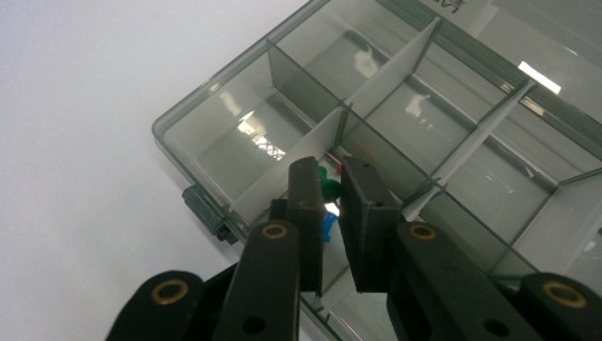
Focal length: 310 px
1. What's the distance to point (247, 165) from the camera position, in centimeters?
Roughly 16.2cm.
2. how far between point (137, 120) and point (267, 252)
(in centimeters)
Roughly 14.2cm.
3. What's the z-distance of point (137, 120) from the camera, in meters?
Roughly 0.171m.
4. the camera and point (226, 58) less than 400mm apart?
Yes.
